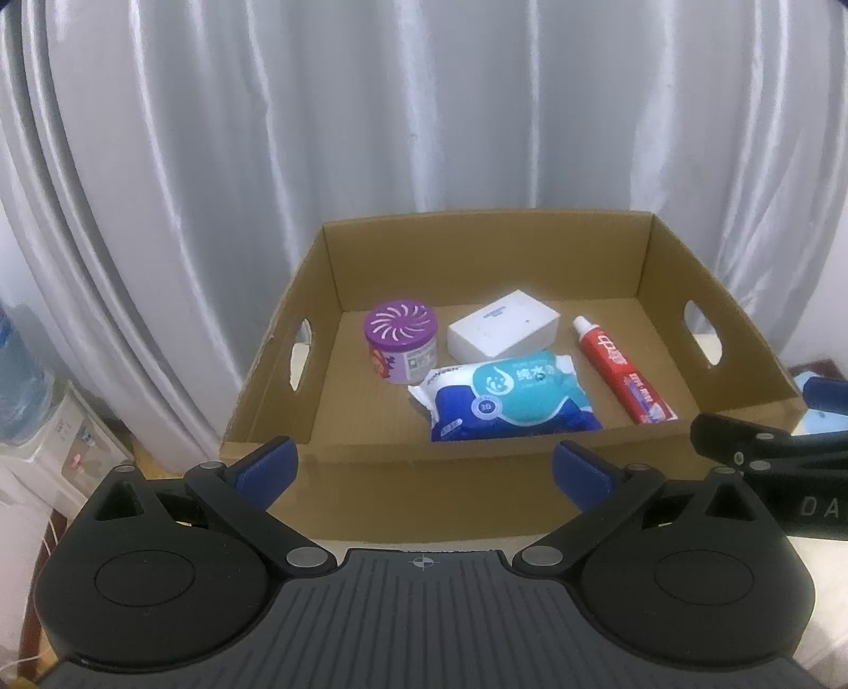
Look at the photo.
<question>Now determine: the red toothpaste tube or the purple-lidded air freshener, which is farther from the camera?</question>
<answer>the purple-lidded air freshener</answer>
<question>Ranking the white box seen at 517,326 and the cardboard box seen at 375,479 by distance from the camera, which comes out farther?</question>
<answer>the white box</answer>
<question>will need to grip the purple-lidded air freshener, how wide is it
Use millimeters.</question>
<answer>about 63 mm</answer>
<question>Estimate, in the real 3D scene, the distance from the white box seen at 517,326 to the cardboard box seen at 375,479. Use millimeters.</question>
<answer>about 231 mm</answer>
